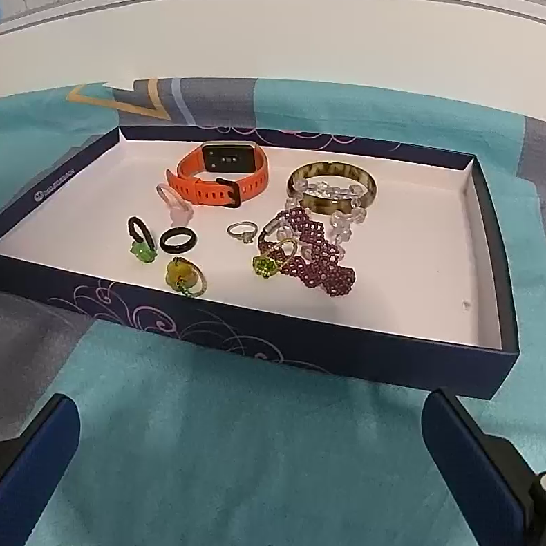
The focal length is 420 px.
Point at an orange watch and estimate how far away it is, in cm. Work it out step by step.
Pixel: (213, 155)
Opposite edges: (166, 174), (268, 174)
Size in pixels = 268 − 166 = 102 px
Physical size ≈ 7.2 cm
Depth = focal length × physical size ÷ size in pixels = 420 × 7.2 ÷ 102 = 29.6 cm
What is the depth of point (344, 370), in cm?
17.0
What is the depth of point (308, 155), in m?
0.31
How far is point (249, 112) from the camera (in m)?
0.39
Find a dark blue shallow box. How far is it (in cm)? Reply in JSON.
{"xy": [471, 370], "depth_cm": 14.6}
